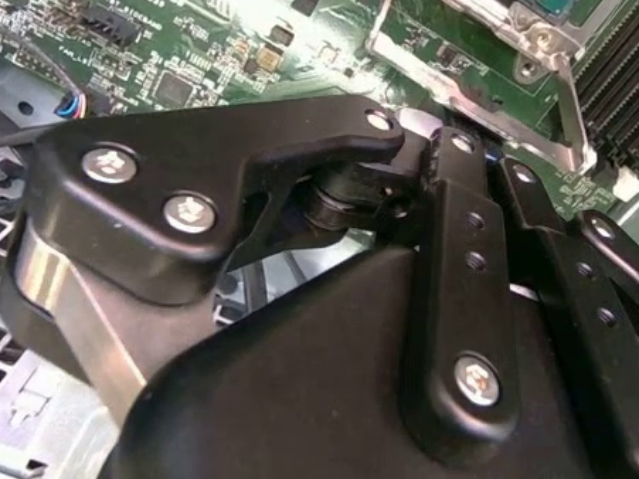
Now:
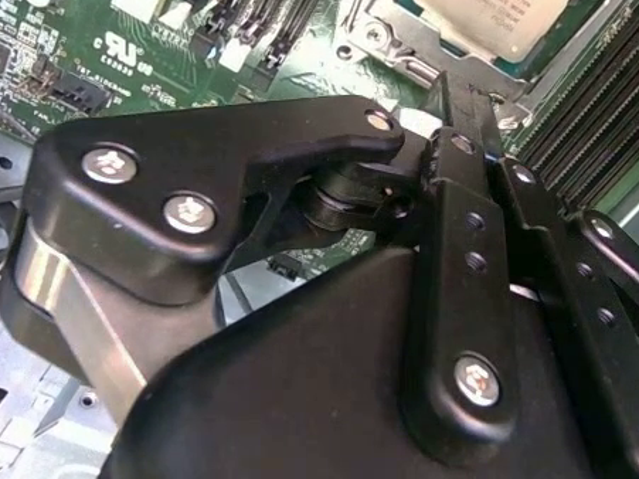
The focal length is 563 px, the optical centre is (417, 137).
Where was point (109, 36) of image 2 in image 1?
out of view
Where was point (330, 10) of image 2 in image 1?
out of view
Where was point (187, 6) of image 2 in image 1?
out of view
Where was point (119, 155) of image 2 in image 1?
on the gripper
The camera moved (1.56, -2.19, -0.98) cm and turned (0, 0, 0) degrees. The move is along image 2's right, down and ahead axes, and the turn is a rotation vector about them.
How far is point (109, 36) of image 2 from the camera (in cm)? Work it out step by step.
Same point in image 1: out of view, so can't triangulate
Estimated depth ~ 18.9 cm
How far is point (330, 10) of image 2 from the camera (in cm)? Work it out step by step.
Same point in image 1: out of view, so can't triangulate
Estimated depth ~ 18.4 cm
